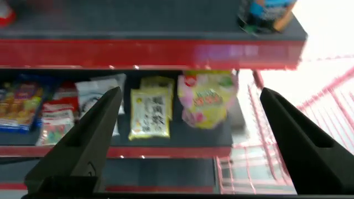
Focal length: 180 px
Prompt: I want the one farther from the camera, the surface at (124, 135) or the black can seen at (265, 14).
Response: the surface at (124, 135)

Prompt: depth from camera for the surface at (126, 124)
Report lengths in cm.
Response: about 62 cm

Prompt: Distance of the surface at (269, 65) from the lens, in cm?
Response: about 26 cm

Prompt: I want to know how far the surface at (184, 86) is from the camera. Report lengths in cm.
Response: about 51 cm

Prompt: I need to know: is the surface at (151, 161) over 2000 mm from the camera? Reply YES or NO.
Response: NO

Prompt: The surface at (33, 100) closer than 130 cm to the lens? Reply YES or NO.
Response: YES

